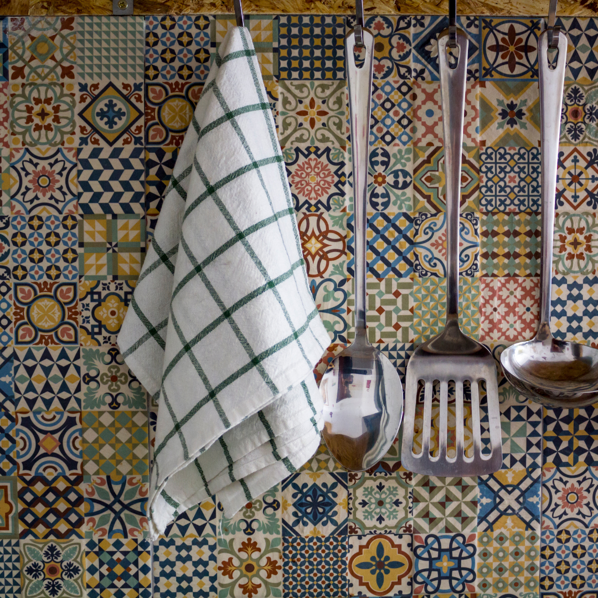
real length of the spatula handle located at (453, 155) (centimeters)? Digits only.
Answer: 22.4
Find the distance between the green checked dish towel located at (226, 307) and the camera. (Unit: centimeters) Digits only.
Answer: 44.5
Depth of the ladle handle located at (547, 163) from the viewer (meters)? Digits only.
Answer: 0.500
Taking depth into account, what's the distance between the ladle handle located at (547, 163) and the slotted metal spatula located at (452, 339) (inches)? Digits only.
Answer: 6.1
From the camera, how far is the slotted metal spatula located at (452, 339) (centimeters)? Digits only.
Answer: 51.1
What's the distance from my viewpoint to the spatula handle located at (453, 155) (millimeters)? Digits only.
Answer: 498
